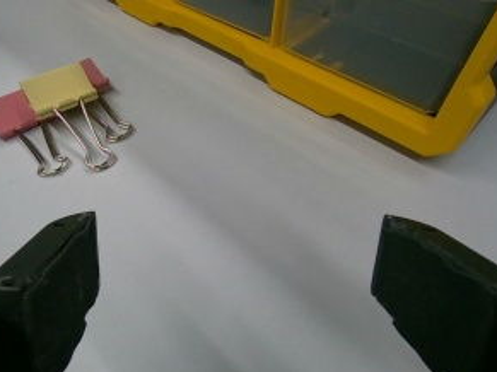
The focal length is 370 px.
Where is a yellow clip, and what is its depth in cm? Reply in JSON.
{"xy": [55, 89], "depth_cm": 24.5}
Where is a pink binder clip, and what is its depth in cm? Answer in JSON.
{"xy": [9, 113], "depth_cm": 25.0}
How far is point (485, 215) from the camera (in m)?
0.193
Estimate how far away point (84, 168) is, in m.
0.236
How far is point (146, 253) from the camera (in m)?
0.194
